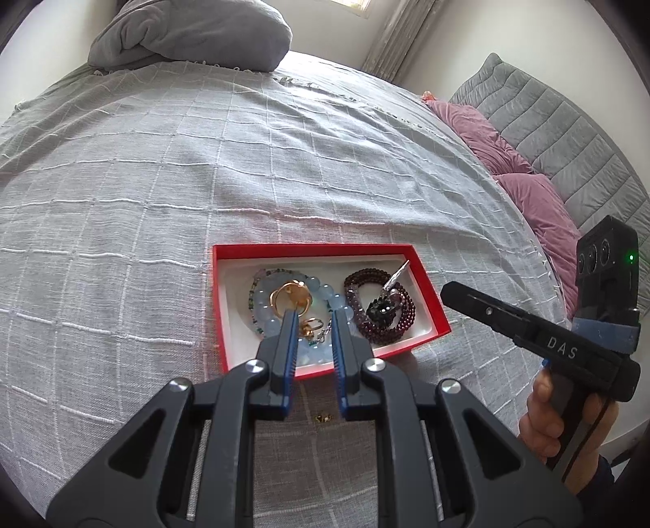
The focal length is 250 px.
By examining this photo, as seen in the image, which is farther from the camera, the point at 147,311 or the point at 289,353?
the point at 147,311

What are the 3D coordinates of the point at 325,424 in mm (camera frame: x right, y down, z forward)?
(8, 128, 160)

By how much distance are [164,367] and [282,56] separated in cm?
77.5

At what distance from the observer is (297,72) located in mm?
663

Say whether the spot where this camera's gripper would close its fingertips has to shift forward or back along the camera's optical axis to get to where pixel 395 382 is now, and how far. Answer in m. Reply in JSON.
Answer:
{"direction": "back", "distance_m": 0.063}

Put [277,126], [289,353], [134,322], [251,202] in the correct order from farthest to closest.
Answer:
[277,126], [251,202], [134,322], [289,353]

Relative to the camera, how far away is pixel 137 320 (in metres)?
0.154

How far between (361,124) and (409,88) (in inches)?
80.08

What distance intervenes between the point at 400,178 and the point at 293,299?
338 mm

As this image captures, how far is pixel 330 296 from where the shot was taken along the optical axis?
178 millimetres

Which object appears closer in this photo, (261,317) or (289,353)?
(289,353)

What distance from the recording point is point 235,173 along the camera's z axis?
0.272m

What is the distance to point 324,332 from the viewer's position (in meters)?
0.165

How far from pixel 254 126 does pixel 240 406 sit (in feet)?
1.291

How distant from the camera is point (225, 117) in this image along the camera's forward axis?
349 millimetres

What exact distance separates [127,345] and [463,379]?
1.070 ft

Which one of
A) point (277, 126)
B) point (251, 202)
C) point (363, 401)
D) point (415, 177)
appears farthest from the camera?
point (415, 177)

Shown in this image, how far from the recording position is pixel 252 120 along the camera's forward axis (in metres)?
0.365

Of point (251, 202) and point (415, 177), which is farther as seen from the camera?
point (415, 177)

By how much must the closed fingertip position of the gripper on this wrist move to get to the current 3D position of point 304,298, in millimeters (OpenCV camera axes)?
(-7, -7, 34)

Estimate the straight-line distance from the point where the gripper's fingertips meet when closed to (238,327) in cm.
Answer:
5.2

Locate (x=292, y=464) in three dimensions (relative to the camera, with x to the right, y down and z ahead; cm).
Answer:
(-1.6, 15.1, 13.5)

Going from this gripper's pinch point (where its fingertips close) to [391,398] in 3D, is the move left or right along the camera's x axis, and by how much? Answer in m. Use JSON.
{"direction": "right", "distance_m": 0.023}

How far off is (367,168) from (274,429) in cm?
37.6

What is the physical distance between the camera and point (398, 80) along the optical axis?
1890 millimetres

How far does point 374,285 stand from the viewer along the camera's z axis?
0.672 ft

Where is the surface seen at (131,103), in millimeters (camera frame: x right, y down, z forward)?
(-332, -277, 296)
